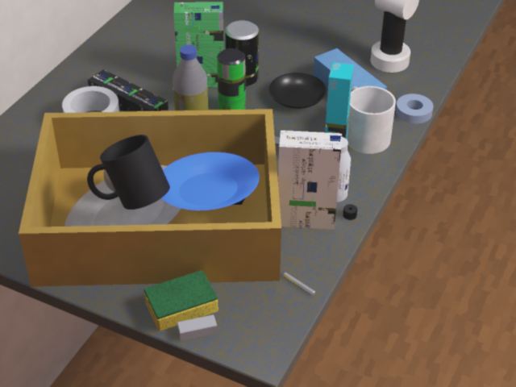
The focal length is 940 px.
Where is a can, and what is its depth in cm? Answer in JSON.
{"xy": [230, 79], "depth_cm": 176.2}
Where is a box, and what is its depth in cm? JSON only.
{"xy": [201, 33], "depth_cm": 182.0}
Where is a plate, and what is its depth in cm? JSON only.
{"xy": [210, 181], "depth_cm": 157.6}
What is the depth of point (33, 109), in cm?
185.1
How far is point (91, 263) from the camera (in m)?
1.474
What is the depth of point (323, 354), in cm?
245.3
